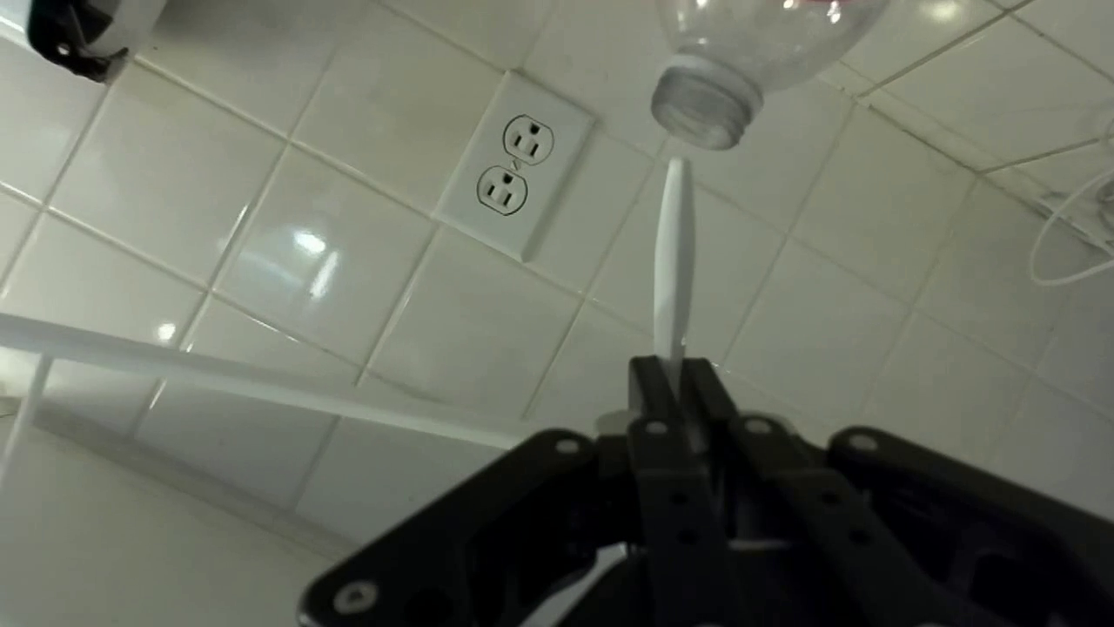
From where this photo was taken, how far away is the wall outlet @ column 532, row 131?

Around 43.3 cm.

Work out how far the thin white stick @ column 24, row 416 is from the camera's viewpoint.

Around 40.0 cm.

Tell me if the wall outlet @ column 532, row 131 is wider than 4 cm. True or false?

True.

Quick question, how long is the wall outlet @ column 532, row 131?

Around 11.1 cm.

